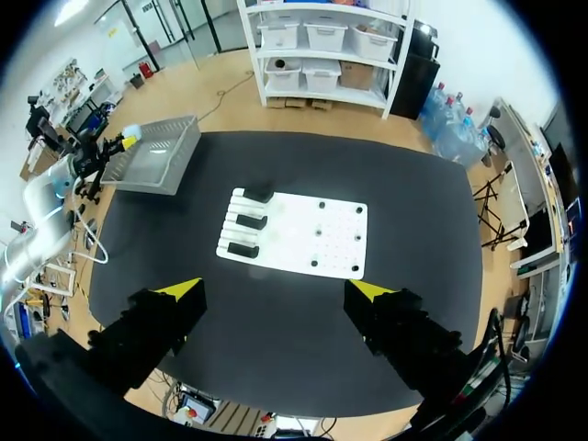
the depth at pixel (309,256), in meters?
0.360 m
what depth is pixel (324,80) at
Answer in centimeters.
126.5 cm
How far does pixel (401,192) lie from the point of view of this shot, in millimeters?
395 mm
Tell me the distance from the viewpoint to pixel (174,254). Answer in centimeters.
39.1 cm
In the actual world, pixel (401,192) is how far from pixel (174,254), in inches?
21.7 in
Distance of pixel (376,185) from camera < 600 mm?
yes
